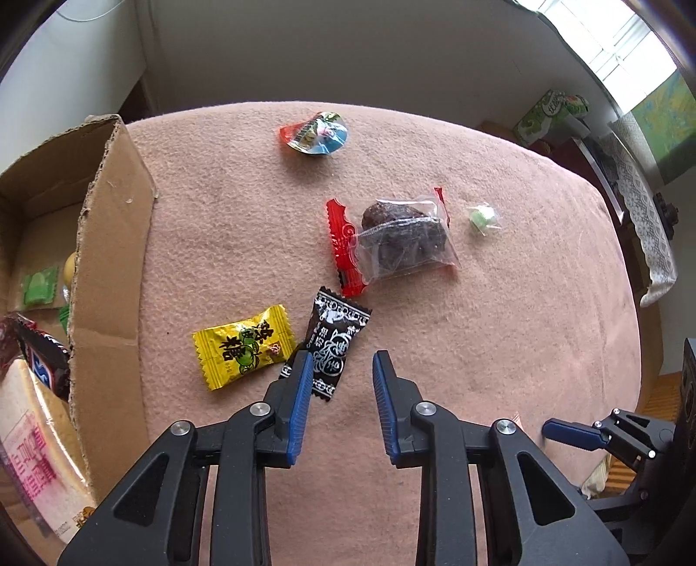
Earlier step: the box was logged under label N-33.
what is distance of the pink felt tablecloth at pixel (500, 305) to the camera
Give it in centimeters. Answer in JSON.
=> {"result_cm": 16.7}
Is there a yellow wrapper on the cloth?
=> Yes, a yellow wrapper is lying on the cloth.
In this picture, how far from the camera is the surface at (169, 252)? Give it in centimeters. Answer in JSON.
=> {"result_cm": 12.6}
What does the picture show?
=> A gripper reaches over a pink cloth-covered surface with several wrapped snacks on it, beside an open cardboard box.
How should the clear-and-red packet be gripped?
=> Gently, without crushing the contents.
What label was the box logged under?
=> N-33
